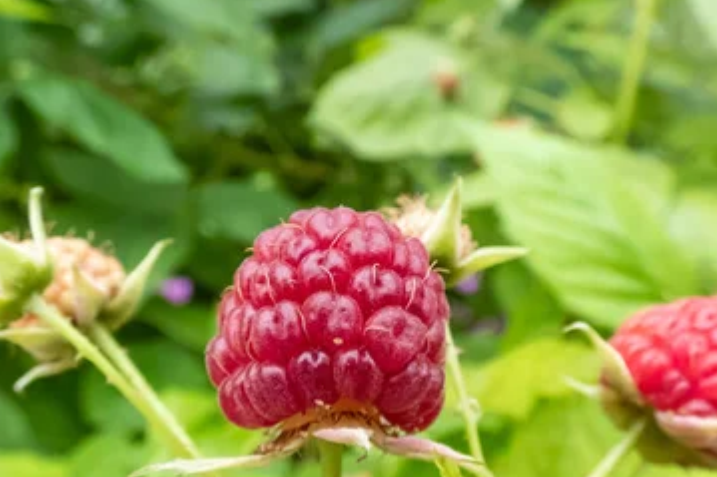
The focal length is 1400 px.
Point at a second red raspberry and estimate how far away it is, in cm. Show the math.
Pixel: (332, 326)
Opposite edges: (208, 352), (446, 302)
Apparent span = sqrt((446 - 208)^2 + (352 - 302)^2) = 243 px
Real span ≈ 1.7 cm
Depth = focal length * real span / apparent span = 1400 * 1.7 / 243 = 9.8 cm
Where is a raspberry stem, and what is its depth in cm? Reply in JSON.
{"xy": [168, 432], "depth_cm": 11.1}
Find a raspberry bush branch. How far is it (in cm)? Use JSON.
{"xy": [478, 454], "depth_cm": 11.2}
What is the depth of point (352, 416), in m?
0.101
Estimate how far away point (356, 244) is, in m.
0.101
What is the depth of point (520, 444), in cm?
15.0
